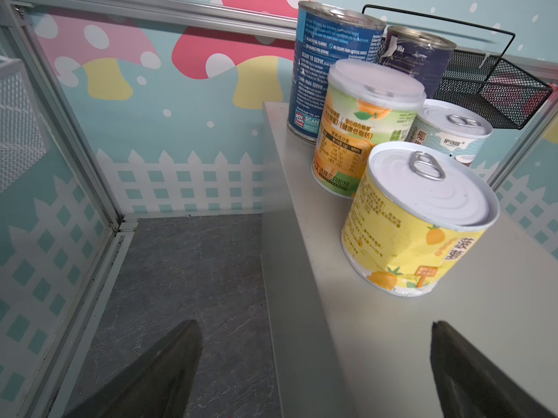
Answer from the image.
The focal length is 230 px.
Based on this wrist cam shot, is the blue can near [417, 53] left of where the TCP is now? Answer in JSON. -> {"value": false}
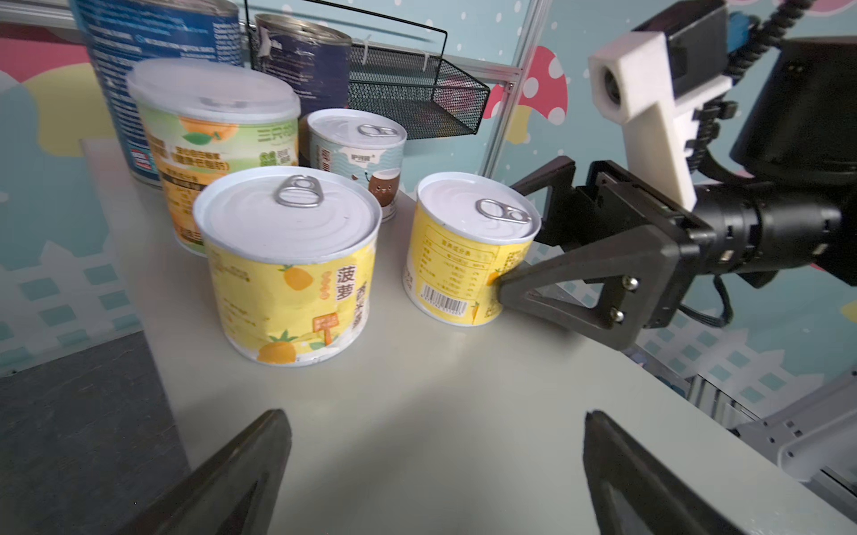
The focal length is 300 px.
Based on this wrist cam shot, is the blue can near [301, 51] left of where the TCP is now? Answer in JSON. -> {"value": true}
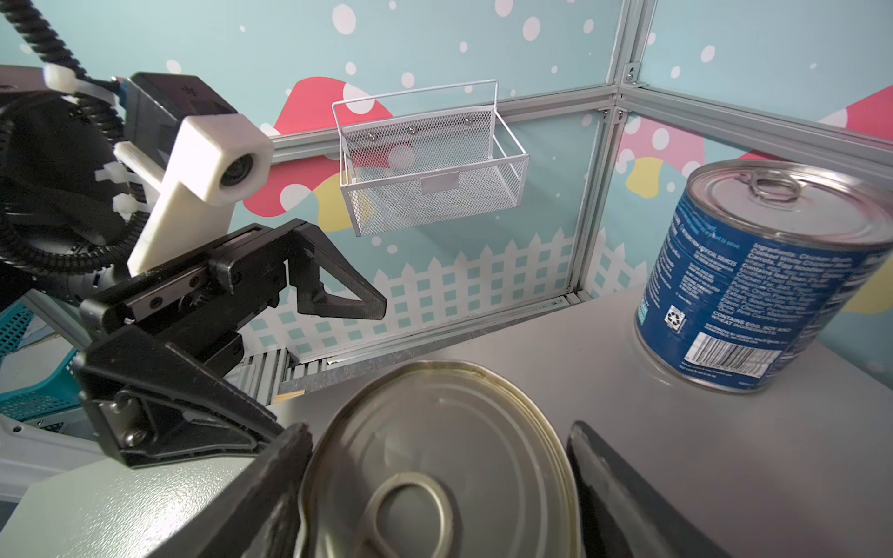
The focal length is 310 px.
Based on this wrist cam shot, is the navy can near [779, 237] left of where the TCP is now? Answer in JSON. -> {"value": false}
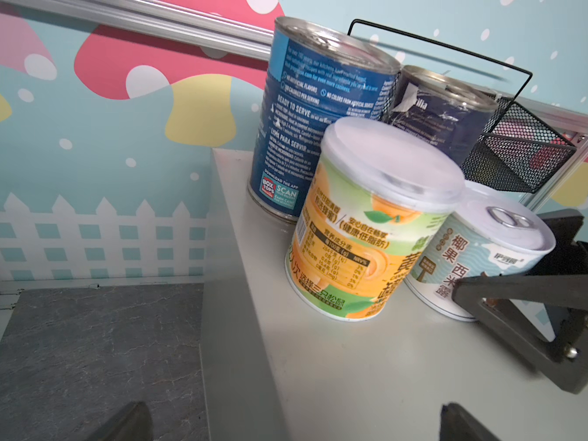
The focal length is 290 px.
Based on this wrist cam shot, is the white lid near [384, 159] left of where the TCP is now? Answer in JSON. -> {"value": false}
